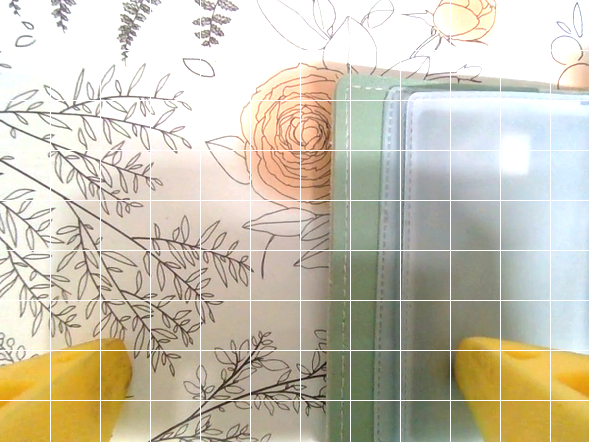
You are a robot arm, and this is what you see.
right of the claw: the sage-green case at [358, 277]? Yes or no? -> Yes.
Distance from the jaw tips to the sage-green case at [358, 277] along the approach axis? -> About 0.8 centimetres.
